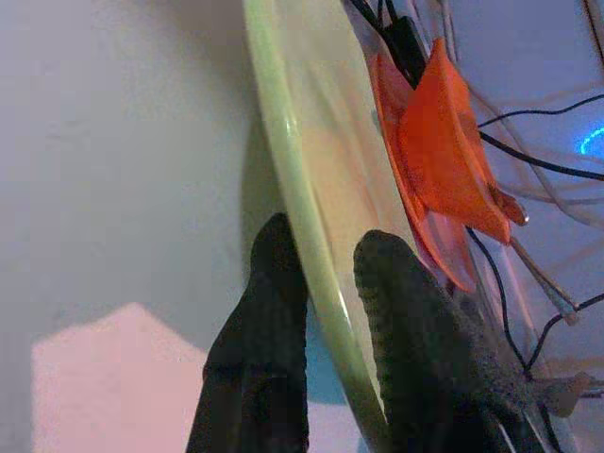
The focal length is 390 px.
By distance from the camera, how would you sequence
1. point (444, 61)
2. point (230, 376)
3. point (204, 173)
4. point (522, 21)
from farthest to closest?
point (522, 21) → point (444, 61) → point (204, 173) → point (230, 376)

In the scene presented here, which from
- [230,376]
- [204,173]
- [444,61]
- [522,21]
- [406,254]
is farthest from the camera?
[522,21]

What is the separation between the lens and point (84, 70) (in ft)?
0.335

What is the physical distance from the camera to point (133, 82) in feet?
0.372

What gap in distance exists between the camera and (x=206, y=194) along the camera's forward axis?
0.122 meters

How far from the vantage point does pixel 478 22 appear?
442mm

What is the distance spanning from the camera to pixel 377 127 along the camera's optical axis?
276 mm

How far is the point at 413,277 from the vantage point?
7.4 cm

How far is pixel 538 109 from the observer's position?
44.2 centimetres

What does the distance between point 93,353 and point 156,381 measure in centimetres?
1.7

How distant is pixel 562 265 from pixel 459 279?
25.9 cm

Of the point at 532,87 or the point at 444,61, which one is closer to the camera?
the point at 444,61

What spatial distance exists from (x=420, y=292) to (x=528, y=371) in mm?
591

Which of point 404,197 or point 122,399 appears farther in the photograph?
point 404,197

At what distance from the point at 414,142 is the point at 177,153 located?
227 millimetres

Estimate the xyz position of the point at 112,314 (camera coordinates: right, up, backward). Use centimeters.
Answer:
(-4.7, -2.0, -9.3)

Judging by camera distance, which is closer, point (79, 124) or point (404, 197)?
point (79, 124)

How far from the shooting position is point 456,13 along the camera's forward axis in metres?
0.448

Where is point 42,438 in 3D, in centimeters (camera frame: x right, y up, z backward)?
(-5.4, -4.1, -7.8)

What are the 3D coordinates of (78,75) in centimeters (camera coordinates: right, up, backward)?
(-6.1, 4.3, -10.1)

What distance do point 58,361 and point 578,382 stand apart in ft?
1.917

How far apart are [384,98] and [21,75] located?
26.0 cm

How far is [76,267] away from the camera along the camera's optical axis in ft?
0.292
